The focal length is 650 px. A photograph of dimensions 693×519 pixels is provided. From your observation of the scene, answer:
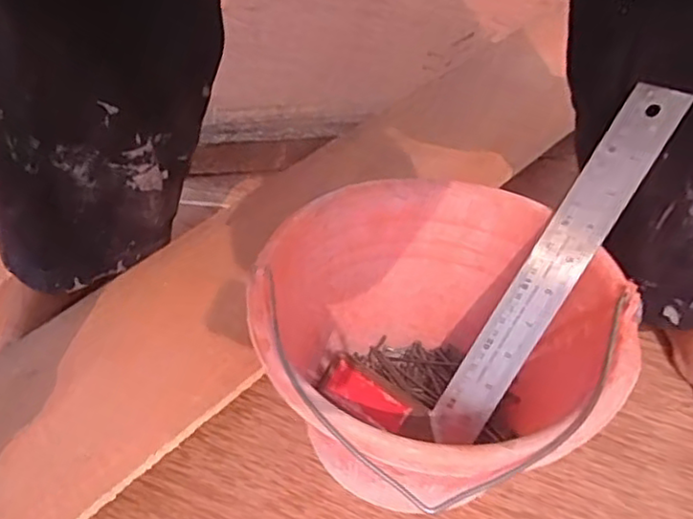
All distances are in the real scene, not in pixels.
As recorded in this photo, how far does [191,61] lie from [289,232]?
0.460 feet

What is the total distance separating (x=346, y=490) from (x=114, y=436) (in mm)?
183

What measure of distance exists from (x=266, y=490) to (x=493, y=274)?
0.248m

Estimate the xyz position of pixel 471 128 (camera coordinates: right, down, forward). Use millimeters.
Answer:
(131, -141, 767)

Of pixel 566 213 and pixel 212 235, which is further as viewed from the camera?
pixel 212 235

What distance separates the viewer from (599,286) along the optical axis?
46.2 cm

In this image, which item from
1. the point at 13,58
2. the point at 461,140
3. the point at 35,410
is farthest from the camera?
the point at 461,140

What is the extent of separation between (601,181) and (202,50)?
291 mm

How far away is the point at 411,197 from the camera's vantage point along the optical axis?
1.729ft

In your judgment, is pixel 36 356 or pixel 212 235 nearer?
pixel 36 356

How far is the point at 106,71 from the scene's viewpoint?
1.346ft

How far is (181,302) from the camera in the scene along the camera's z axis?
1.800 feet

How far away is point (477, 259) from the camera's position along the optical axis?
0.542m

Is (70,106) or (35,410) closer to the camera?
(70,106)

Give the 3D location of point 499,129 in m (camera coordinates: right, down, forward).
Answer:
(0.161, -0.139, 0.767)

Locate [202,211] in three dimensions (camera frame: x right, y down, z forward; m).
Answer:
(-0.166, -0.053, 0.731)

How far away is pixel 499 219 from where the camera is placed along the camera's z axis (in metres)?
0.523

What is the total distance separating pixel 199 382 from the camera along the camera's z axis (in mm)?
492

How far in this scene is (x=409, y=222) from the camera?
0.540 metres

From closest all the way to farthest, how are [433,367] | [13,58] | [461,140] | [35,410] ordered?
[13,58] < [35,410] < [433,367] < [461,140]

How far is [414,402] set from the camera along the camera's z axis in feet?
1.626

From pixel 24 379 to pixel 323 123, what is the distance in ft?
1.484

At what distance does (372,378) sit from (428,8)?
84.0 centimetres
